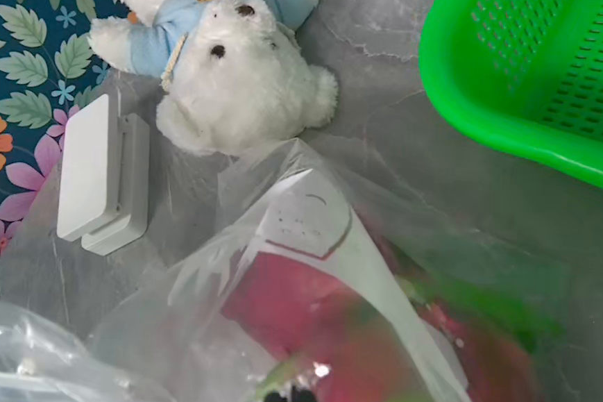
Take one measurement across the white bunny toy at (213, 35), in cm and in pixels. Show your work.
True size: about 19.9 cm
Opposite edges: (108, 63), (312, 10)
Size in pixels = sqrt((312 - 108)^2 + (63 - 10)^2) = 211 px
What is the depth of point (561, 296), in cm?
25.6
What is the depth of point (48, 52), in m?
0.676
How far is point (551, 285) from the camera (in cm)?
26.1
